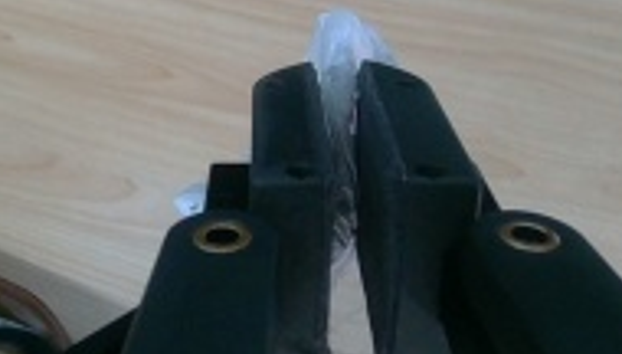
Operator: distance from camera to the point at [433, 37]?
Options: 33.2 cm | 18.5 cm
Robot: 33.2 cm
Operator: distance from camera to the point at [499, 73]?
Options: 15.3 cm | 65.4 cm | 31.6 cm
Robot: 31.6 cm
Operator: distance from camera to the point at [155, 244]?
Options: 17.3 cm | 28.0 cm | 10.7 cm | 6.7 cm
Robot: 28.0 cm
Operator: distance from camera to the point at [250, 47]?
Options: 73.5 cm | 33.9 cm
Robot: 33.9 cm
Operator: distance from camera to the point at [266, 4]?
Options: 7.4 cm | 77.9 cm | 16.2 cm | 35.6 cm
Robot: 35.6 cm
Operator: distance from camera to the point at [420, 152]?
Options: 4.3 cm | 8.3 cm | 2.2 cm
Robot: 8.3 cm
